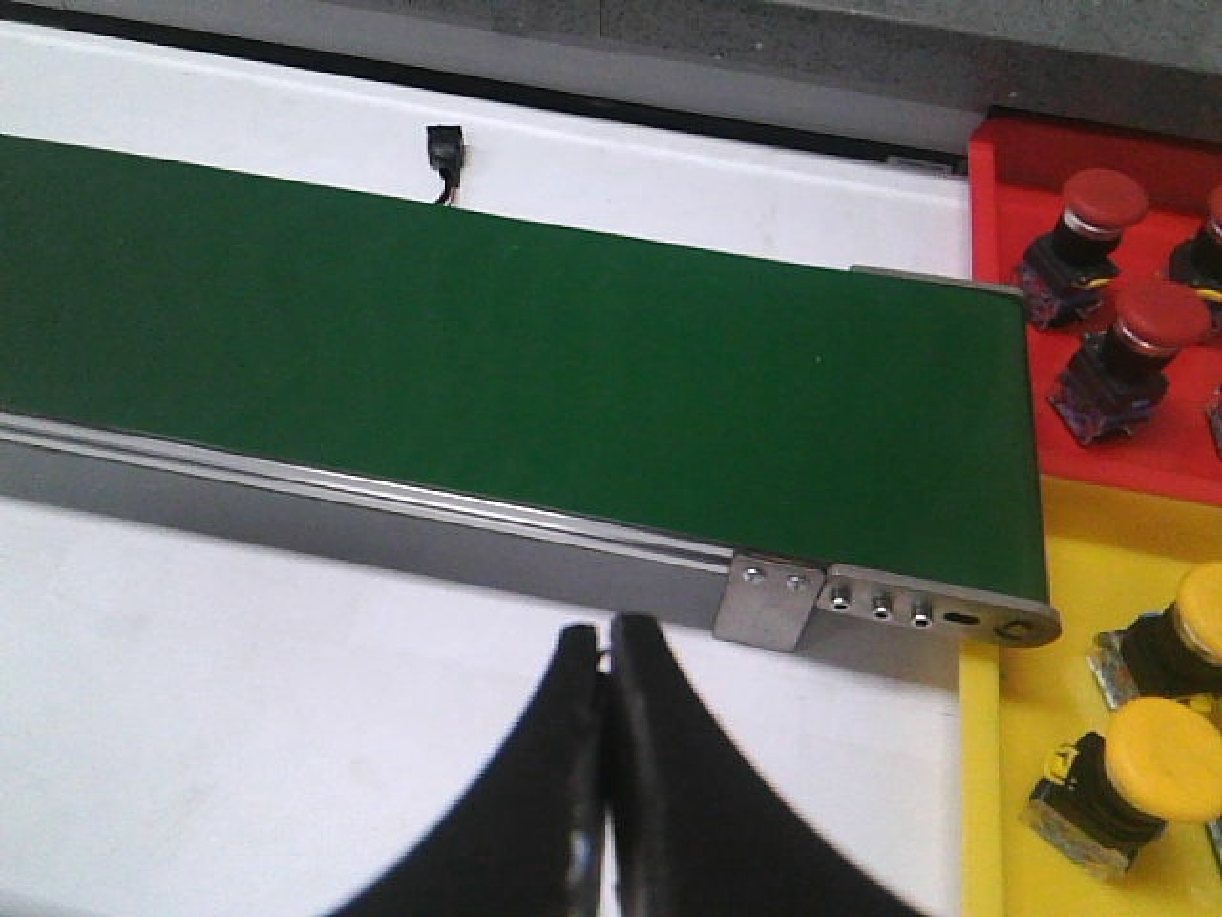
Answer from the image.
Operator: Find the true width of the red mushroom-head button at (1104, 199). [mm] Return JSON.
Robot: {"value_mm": 36}
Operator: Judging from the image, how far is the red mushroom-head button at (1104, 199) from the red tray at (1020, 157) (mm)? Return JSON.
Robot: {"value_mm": 118}
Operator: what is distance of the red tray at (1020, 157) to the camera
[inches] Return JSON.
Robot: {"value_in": 21.2}
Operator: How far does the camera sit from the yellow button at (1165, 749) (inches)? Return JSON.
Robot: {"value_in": 11.2}
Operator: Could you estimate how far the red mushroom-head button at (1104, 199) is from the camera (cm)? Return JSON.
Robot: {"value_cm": 43.3}
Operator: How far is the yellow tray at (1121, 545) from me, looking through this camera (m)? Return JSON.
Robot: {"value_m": 0.411}
